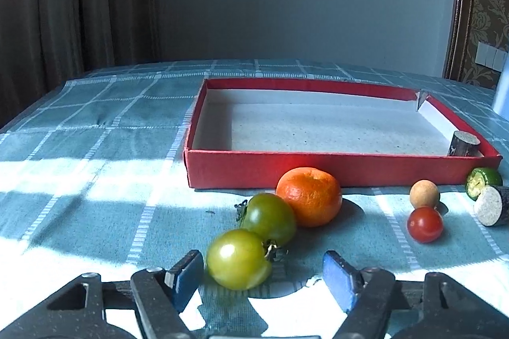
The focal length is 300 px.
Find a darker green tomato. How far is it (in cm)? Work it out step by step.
Pixel: (269, 219)
Edge pixels: (246, 204), (295, 234)
Size in the image = √((295 − 246)² + (234 − 204)²) = 57 px
Physical size ≈ 3.3 cm
Distance = focal length × physical size ÷ size in the image = 300 × 3.3 ÷ 57 = 17.4 cm
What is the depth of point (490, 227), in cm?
19.8
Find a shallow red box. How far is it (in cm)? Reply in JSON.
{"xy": [365, 170], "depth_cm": 22.1}
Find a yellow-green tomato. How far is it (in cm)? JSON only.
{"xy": [237, 259], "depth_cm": 13.8}
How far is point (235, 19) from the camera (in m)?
1.07
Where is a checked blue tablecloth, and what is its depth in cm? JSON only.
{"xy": [72, 122], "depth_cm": 32.2}
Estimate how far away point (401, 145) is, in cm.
30.4
